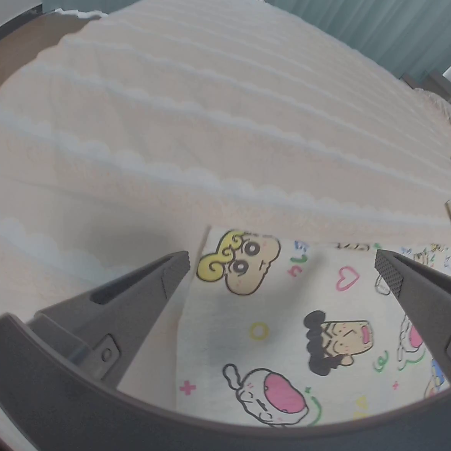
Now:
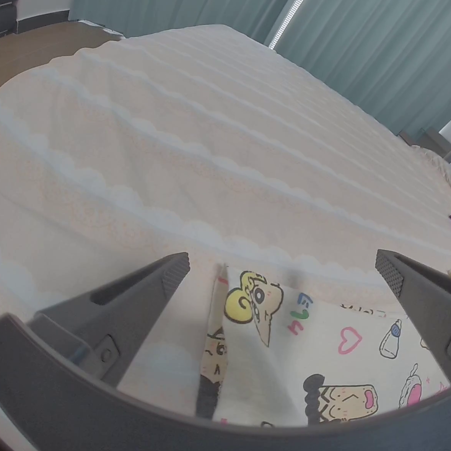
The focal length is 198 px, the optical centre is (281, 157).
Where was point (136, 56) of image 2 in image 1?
[119, 29]
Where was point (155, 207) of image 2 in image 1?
[157, 162]
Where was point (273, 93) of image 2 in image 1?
[263, 43]
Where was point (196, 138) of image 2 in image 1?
[187, 96]
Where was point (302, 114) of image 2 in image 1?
[295, 61]
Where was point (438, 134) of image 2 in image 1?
[441, 77]
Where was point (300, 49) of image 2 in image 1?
out of view
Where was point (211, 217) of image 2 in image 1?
[208, 164]
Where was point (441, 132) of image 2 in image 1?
[444, 74]
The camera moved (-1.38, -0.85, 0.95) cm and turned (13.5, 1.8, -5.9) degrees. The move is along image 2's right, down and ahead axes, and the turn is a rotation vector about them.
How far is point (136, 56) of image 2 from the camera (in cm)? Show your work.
Same point in image 1: (119, 29)
Lens distortion: too large to triangulate
Estimated depth ≈ 23.9 cm
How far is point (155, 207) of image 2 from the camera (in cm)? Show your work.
Same point in image 1: (157, 162)
Lens distortion: too large to triangulate
Estimated depth ≈ 11.6 cm
